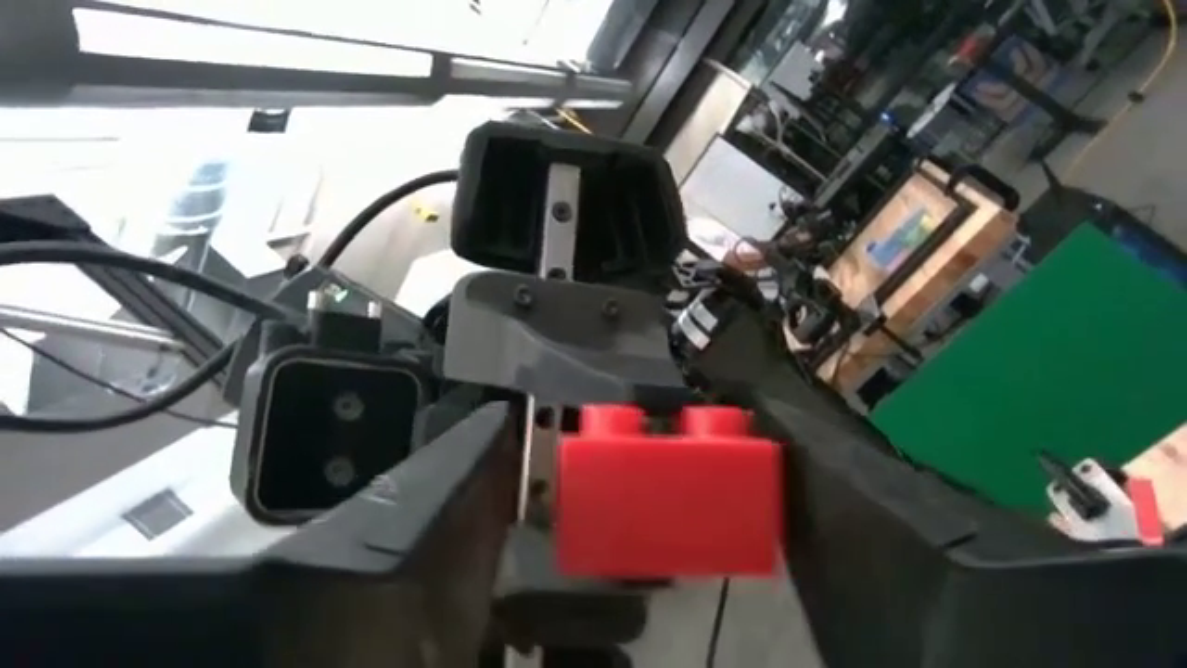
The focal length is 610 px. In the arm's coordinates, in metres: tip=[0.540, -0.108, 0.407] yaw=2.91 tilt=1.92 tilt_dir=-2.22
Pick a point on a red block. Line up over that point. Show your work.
Red block: at (670, 500)
Where the gripper would land: (647, 432)
Offset right in the picture ≈ -0.007 m (as if seen from straight overhead; perspective puts the point's pixel right of the landing spot)
Offset up in the picture ≈ -0.019 m
Picture right, in the arm's axes = (cos(yaw), sin(yaw)) = (cos(2.91), sin(2.91)) = (-0.973, 0.230)
Picture up, in the arm's axes = (-sin(yaw), cos(yaw)) = (-0.230, -0.973)
Move = offset right × picture right + offset up × picture up = -0.007 × (-0.973, 0.230) + (-0.019) × (-0.230, -0.973) = (0.011, 0.017) m
Goal = tip + move = (0.540, -0.108) + (0.011, 0.017) = (0.551, -0.091) m
Distance to move = √(0.011² + 0.017²) = 0.02025 m
Lined up before the move (within 0.02 m)? 0.02025 ≥ 0.02, so no
